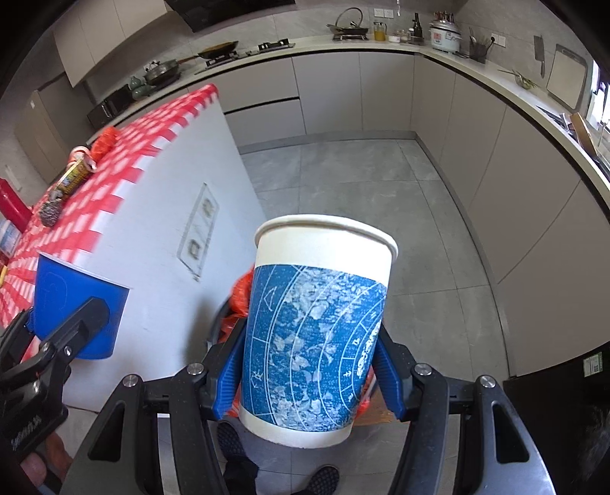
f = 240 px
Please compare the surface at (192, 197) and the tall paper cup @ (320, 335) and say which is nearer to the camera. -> the tall paper cup @ (320, 335)
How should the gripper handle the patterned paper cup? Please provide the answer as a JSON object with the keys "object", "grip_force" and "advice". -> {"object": "patterned paper cup", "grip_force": "gentle", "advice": "Hold the cup by its sides, keep it upright and avoid crushing the wall."}
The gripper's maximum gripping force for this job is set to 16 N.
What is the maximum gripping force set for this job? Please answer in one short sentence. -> The maximum gripping force is set to 16 N.
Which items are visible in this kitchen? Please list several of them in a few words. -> Cups, tablecloth, cabinets, pans, stove, cutting board.
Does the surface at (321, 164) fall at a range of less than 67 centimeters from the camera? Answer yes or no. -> no
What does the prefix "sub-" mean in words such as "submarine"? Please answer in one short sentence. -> The prefix "sub-" means "under" or "below".
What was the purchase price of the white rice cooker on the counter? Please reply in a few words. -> Cannot be determined from the photo.
